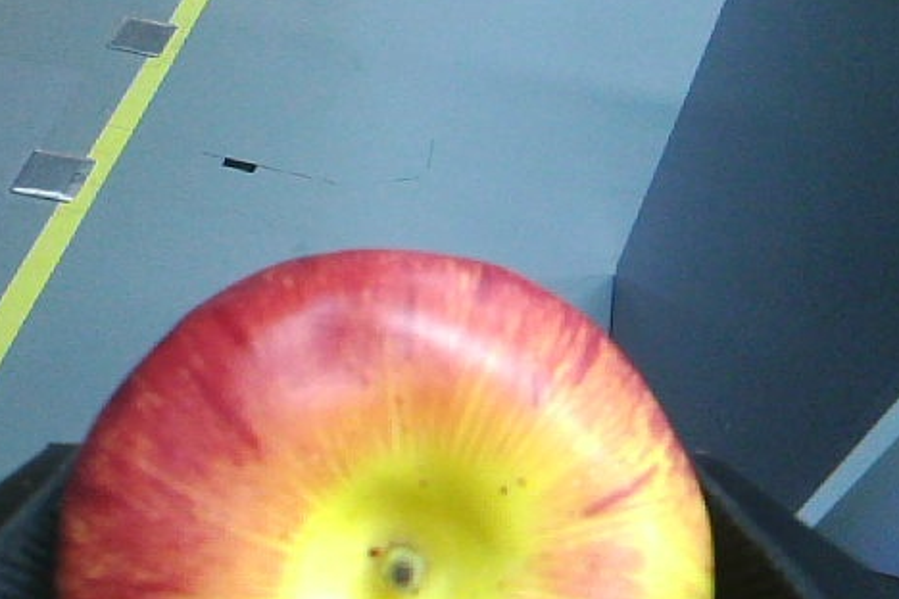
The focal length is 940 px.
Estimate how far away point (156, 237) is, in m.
1.708
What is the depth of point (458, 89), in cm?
202.4
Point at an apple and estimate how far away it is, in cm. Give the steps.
Position in the image: (385, 521)
Opposite edges: (62, 510), (704, 510)
Size in pixels = 704 - 62 = 642 px
Real size ≈ 7.1 cm
Depth = focal length * real size / size in pixels = 940 * 7.1 / 642 = 10.4 cm
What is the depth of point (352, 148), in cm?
188.6
